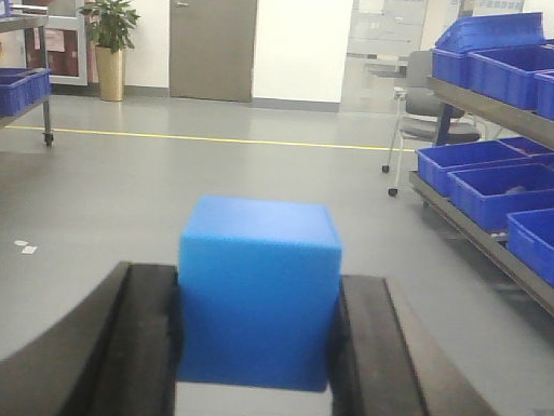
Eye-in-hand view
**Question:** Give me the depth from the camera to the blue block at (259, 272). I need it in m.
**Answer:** Approximately 0.103 metres.

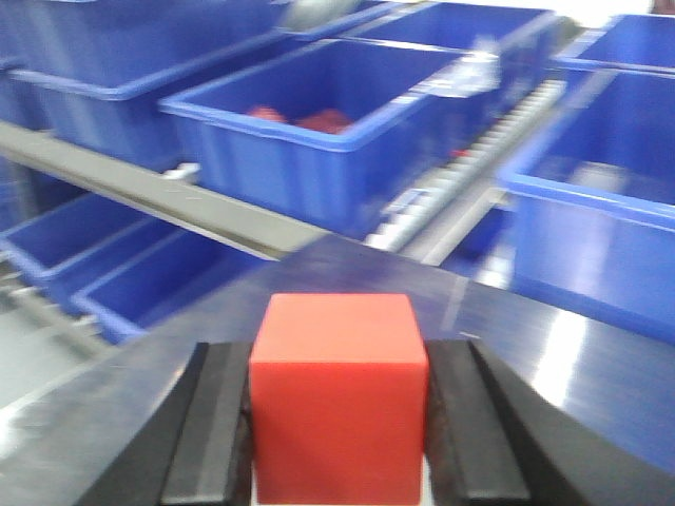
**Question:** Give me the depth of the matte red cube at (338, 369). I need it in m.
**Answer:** Approximately 0.100 metres.

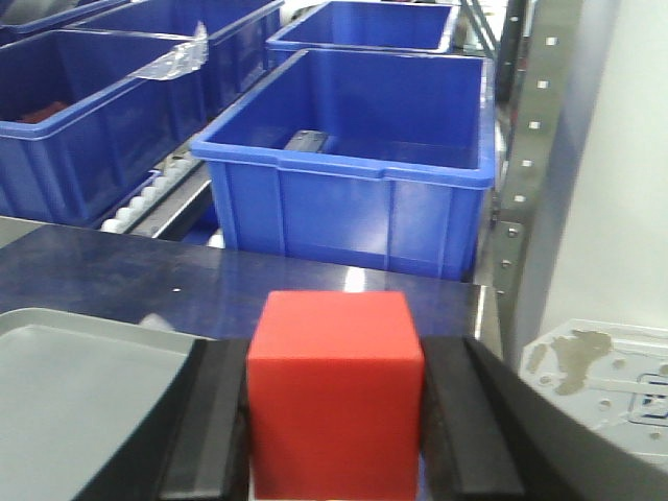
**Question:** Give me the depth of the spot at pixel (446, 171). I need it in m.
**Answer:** Approximately 0.551 metres.

